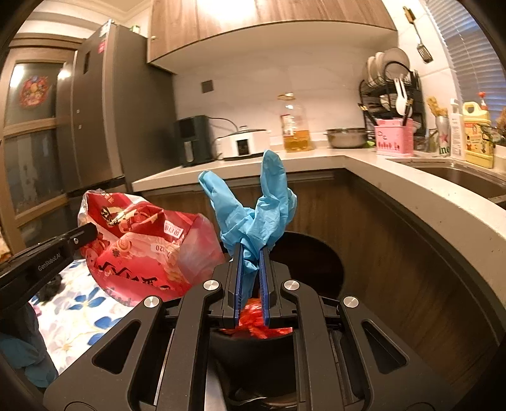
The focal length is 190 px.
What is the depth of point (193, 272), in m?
0.147
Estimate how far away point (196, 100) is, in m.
1.220
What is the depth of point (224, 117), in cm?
122.1
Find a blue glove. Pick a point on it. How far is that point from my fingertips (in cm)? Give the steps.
Where the fingertips would meet: at (252, 254), depth ≈ 12.9 cm
Blue glove: at (259, 227), depth ≈ 11.9 cm
Forward = object depth - fingertip depth = 11.9 - 12.9 = -1.0 cm
Right of the fingertips ≈ 0.4 cm
Down from the fingertips ≈ -2.0 cm
Straight-line distance = √(forward² + right² + down²) = √((-1.0)² + 0.4² + (-2.0)²) = 2.3 cm
